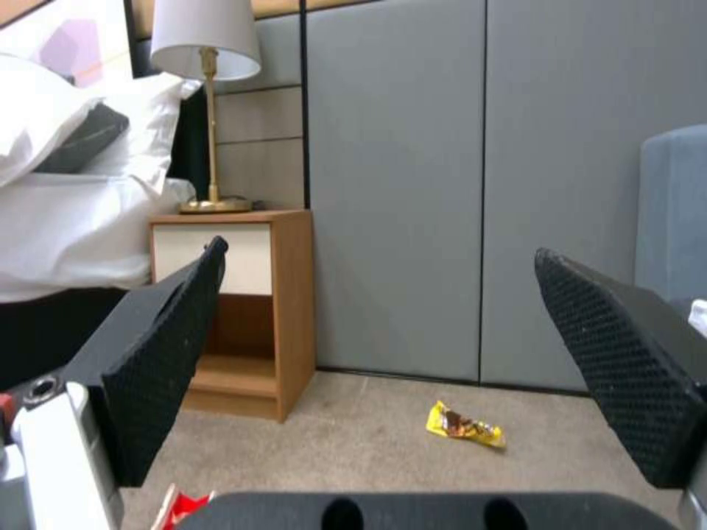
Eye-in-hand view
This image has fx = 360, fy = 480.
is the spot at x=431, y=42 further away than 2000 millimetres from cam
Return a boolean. False
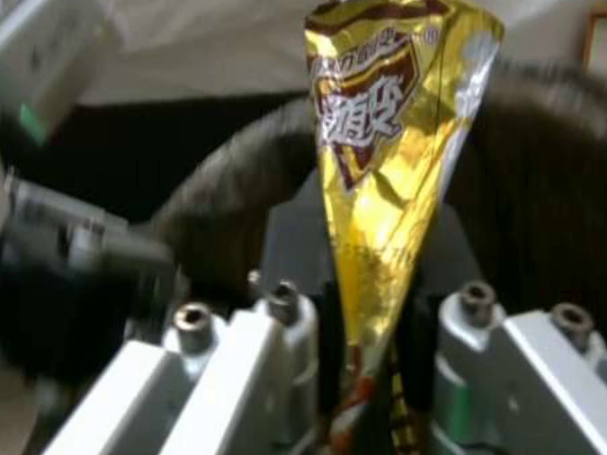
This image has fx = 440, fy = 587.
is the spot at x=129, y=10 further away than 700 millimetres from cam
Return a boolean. False
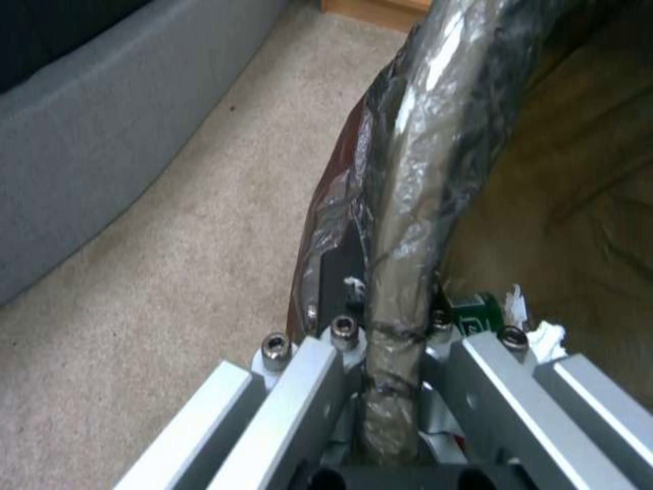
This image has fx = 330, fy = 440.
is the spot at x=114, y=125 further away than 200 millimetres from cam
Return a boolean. True
